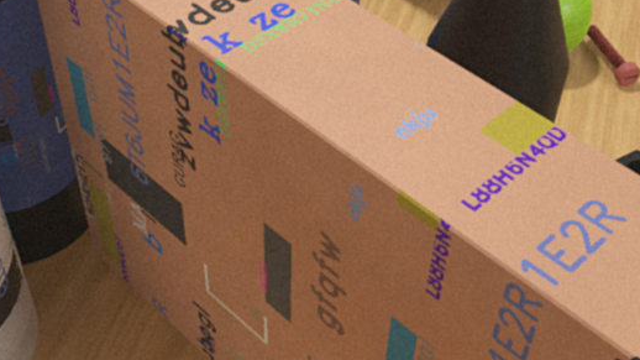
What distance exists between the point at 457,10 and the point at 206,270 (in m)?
0.15

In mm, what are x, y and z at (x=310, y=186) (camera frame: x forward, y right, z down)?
(304, -3, 2)

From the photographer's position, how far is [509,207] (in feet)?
0.88

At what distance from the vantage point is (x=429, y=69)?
12.10 inches

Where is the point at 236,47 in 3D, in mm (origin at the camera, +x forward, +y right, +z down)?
(312, -27, -43)

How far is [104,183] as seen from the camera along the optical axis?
438 mm

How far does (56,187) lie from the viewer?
47.1cm

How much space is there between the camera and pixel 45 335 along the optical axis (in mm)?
464

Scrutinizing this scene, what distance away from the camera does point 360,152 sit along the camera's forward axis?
0.28 m

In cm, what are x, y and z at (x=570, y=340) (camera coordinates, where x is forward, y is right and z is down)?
(24.8, 6.5, 4.2)

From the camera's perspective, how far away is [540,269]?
25.2cm

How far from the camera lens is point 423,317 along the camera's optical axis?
11.62 inches

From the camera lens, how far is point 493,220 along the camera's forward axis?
0.26 meters
